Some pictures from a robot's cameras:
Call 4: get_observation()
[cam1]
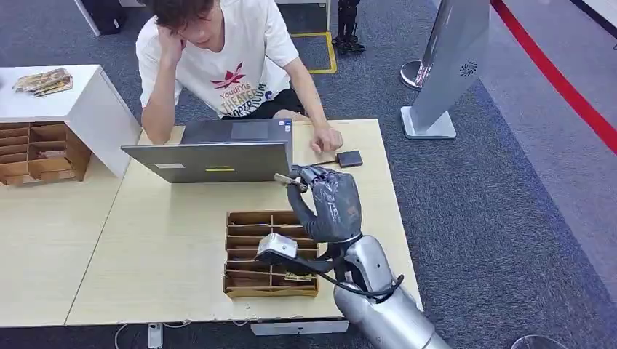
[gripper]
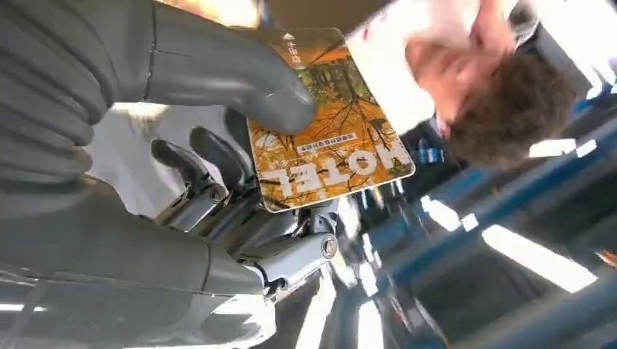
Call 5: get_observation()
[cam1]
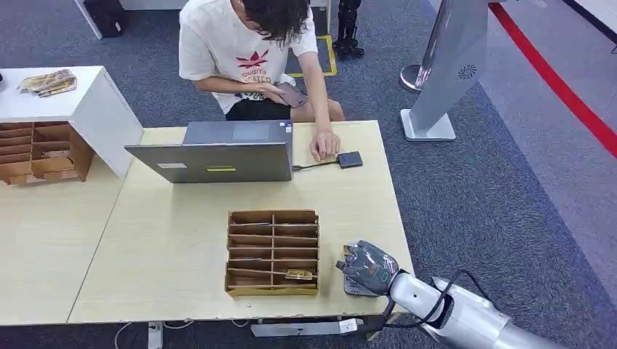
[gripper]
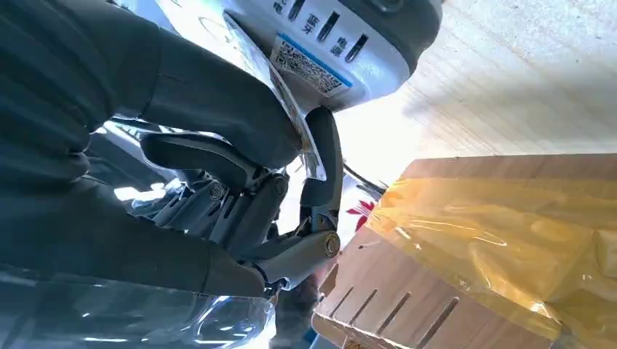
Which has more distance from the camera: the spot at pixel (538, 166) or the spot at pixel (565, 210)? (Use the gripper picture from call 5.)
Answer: The spot at pixel (538, 166)
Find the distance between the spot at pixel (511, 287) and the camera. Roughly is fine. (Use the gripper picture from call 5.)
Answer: 10 cm
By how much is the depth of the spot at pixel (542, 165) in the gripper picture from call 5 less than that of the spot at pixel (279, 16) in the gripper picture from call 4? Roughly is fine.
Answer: 17 cm
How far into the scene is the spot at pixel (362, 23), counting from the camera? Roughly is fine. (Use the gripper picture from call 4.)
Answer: 25 cm
